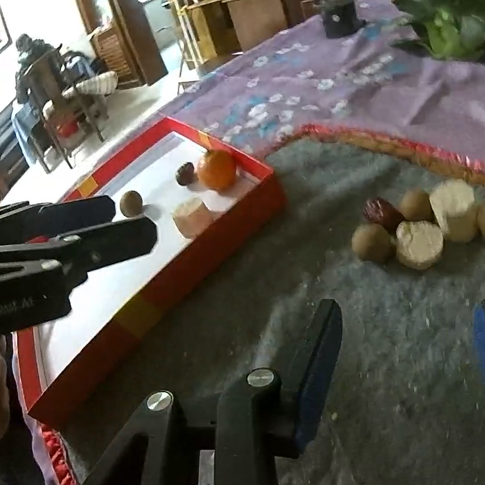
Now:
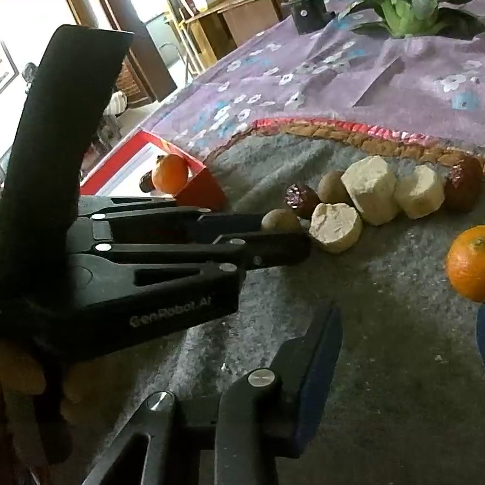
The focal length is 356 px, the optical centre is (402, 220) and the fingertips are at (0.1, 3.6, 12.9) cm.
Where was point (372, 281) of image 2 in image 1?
[459, 293]
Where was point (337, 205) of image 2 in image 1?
[420, 224]
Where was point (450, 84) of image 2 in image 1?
out of view
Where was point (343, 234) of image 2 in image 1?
[435, 251]
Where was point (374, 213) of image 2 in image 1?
[456, 234]
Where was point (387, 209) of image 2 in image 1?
[470, 231]
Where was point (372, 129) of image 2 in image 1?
[437, 151]
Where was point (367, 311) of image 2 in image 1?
[459, 319]
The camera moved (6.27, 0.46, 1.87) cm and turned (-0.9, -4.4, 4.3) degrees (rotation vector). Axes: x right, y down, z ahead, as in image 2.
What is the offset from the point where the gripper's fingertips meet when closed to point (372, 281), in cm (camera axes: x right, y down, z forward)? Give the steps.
Same point in image 1: (459, 293)
Lens distortion: small
Without the rotation = (459, 293) rotated by (0.9, 4.4, -4.3) degrees = (492, 283)
Parallax in x = 492 - 372 = 120 px
Pixels from centre = 492 - 402 = 90 px
Depth = (focal length * move right - pixels from centre * move ahead) / parallax = (356 * 6.27 - 90 * 1.87) / 120 = (2232.12 - 168.3) / 120 = 2063.82 / 120 = 17.2 cm
Right of the camera = (x - centre x) * depth / focal length = (372 - 402) * 17.2 / 356 = -1.4 cm
Down from the camera = (y - centre y) * depth / focal length = (281 - 220) * 17.2 / 356 = 2.9 cm
From the fingertips = (right, down, depth) - fingertips = (-1.4, 2.9, 17.2) - (0.1, 3.6, 12.9) = (-1.5, -0.7, 4.3) cm
Between the fingers? no
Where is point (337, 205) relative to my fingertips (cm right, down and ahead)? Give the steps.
Same point in image 1: (420, 224)
Lens distortion: small
Without the rotation = (420, 224) rotated by (0.9, 4.4, -4.3) degrees = (448, 216)
Parallax in x = 448 - 337 = 111 px
Pixels from centre = 448 - 402 = 46 px
Depth = (focal length * move right - pixels from centre * move ahead) / parallax = (356 * 6.27 - 46 * 1.87) / 111 = (2232.12 - 86.02) / 111 = 2146.1 / 111 = 19.3 cm
Right of the camera = (x - centre x) * depth / focal length = (337 - 402) * 19.3 / 356 = -3.5 cm
Down from the camera = (y - centre y) * depth / focal length = (205 - 220) * 19.3 / 356 = -0.8 cm
From the fingertips = (right, down, depth) - fingertips = (-3.5, -0.8, 19.3) - (0.1, 3.6, 12.9) = (-3.6, -4.4, 6.4) cm
Between the fingers? no
